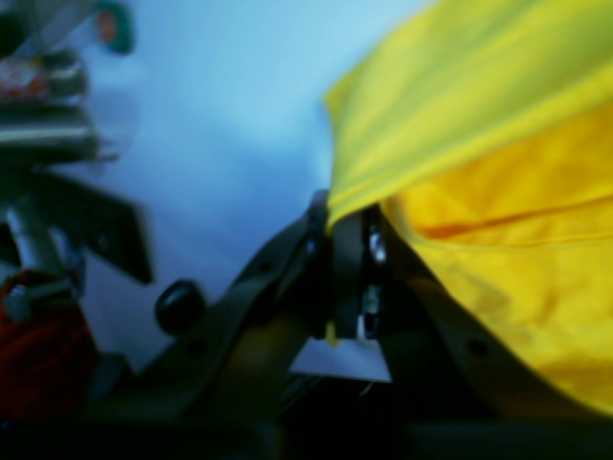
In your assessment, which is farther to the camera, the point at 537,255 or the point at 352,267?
the point at 537,255

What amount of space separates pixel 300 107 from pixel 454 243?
16.6 cm

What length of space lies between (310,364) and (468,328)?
1.082 ft

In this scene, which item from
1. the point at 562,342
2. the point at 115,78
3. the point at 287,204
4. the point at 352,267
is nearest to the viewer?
the point at 352,267

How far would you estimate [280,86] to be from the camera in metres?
0.295

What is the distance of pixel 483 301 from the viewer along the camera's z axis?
19.9 centimetres

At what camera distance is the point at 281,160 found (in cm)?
32.0

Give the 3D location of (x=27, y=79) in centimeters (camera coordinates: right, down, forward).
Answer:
(-39.2, -21.2, 52.6)

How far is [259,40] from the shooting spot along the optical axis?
0.973 ft

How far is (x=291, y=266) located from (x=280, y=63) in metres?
0.246

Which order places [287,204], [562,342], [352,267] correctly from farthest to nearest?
[287,204]
[562,342]
[352,267]

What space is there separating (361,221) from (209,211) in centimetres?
33.6

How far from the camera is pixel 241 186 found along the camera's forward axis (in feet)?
1.200

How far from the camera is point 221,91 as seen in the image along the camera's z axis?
0.343 m

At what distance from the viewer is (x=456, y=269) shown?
20.4cm

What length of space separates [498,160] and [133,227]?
481mm

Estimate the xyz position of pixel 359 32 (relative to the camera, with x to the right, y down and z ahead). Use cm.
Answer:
(3.6, -13.2, 23.1)

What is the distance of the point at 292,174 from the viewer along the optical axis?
31.7cm

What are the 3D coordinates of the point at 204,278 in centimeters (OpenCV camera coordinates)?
(-12.8, 6.2, 45.6)

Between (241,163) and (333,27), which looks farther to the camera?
(241,163)

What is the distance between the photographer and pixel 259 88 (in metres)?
0.312

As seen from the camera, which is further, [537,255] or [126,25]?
[126,25]

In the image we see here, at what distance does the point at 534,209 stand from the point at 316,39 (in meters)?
0.192
